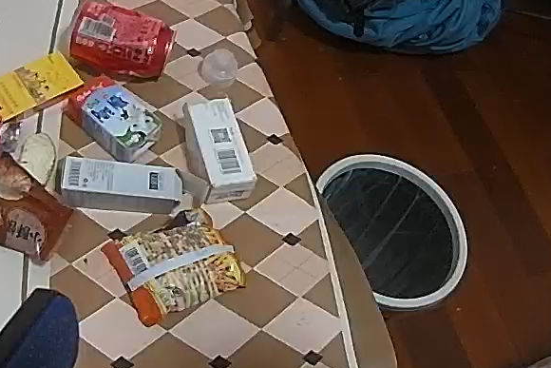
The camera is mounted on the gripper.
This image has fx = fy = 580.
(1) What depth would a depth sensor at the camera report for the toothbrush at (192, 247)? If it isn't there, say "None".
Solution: None
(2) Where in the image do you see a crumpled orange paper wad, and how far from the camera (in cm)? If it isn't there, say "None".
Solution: None
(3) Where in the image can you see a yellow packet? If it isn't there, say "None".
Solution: (28, 80)
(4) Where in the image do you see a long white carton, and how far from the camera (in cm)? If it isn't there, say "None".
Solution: (117, 184), 47.5cm
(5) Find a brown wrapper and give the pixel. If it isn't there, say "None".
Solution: (24, 224)
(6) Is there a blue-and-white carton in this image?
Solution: Yes
